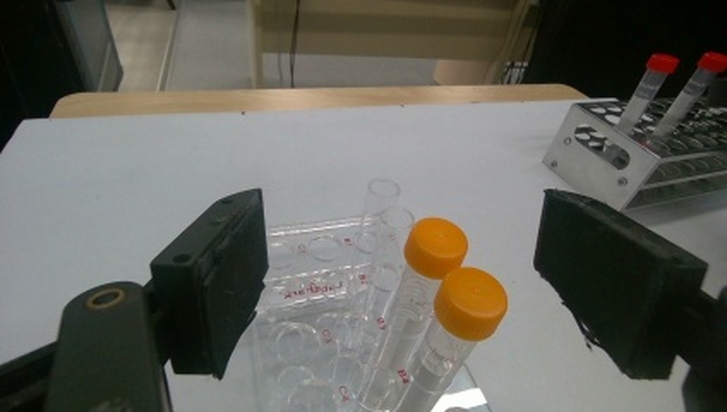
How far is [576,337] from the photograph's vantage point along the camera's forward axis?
0.823 ft

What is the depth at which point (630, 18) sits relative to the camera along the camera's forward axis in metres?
1.14

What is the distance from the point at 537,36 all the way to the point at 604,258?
5.343ft

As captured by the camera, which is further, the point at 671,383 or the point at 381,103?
the point at 381,103

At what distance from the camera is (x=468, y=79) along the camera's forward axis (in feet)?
6.65

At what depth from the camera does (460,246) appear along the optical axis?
0.13 m

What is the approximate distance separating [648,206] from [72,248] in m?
0.51

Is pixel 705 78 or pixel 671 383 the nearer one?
pixel 671 383

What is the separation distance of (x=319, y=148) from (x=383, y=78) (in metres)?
2.13

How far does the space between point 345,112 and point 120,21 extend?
2856mm

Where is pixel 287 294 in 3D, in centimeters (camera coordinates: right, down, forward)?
(-3.4, 4.0, 16.7)

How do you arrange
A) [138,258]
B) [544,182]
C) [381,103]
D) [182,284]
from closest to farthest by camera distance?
1. [182,284]
2. [138,258]
3. [544,182]
4. [381,103]

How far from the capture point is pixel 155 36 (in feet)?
7.81

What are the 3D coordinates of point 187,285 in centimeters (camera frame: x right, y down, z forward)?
(-2.9, 1.3, 6.2)

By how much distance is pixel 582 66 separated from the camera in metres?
1.32

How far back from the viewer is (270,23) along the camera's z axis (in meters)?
1.43

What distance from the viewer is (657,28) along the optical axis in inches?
42.24

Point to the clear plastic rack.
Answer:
(309, 284)
